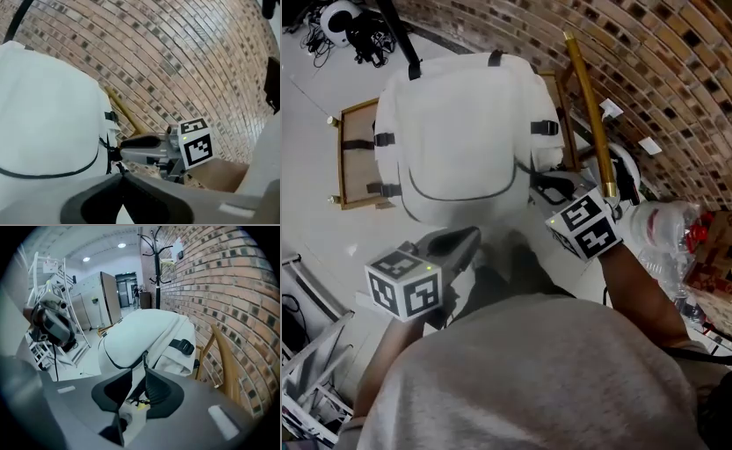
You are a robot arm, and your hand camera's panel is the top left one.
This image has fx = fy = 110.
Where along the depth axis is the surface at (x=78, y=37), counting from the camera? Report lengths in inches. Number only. 22.8
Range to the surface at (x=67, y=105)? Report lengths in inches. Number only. 7.8
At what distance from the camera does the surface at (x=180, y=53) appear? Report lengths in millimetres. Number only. 682
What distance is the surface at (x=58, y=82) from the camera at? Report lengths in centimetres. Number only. 20.1
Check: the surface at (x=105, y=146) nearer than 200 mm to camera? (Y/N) N.
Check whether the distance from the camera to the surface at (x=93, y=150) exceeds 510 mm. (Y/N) N.
